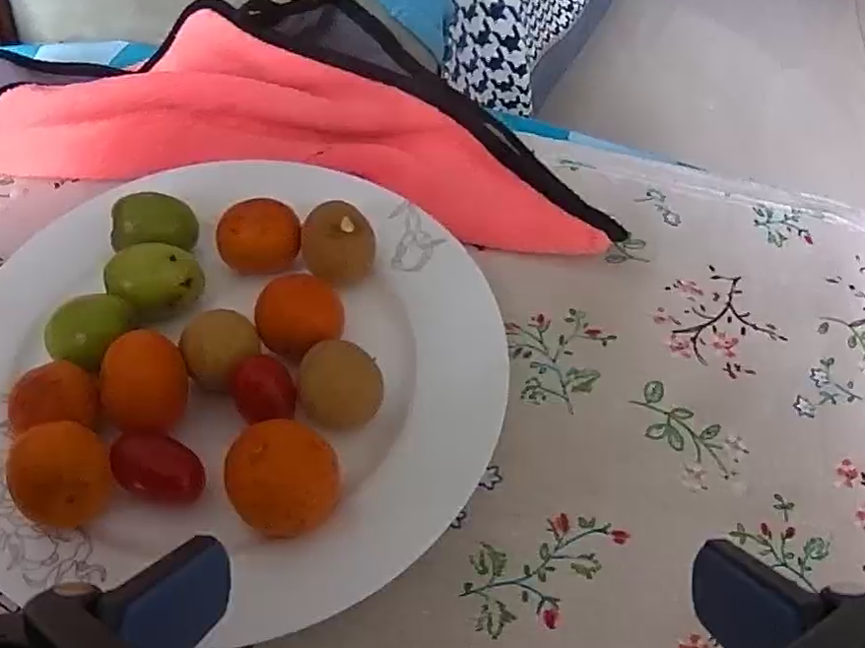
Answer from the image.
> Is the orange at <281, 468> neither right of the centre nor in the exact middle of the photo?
Yes
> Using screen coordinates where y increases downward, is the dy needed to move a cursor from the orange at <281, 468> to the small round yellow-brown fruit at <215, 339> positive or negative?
Negative
